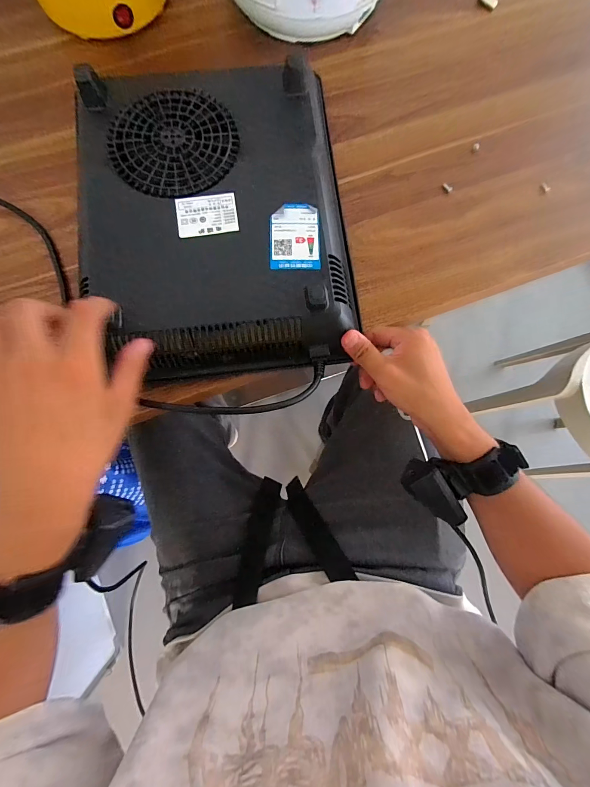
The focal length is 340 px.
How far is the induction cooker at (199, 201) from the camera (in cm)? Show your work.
Endpoints: (215, 70), (215, 376)
Real span ≈ 29.9 cm
Apparent span = 376 - 70 = 306 px
Depth = focal length × real span / apparent span = 340 × 29.9 / 306 = 33.2 cm
